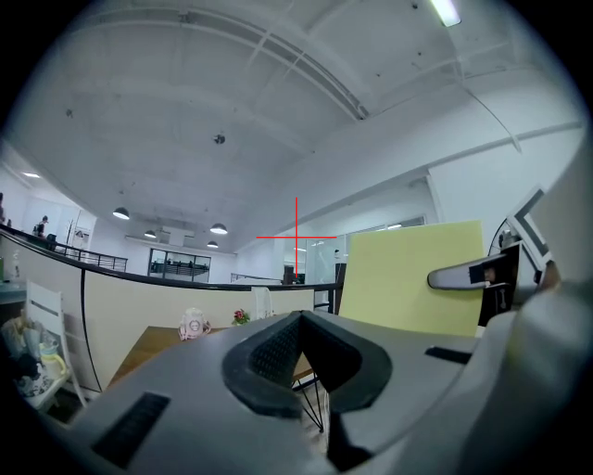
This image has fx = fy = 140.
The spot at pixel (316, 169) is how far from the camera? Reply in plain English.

Roughly 229 cm.

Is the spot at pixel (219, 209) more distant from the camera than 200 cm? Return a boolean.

True

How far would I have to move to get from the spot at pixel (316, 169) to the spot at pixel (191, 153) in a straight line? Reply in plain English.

Approximately 276 cm.

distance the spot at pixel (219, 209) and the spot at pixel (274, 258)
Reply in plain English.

The distance is about 282 cm.

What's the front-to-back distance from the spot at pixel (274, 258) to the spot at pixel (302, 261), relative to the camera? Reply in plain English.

Around 82 cm, I think.

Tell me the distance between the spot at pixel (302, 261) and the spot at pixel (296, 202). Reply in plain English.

Roughly 250 cm in a straight line.

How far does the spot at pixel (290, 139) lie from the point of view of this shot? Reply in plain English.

Close to 225 cm.

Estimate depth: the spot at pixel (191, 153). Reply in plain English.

236 cm or so.

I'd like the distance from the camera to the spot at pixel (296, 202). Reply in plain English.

264 cm or so.

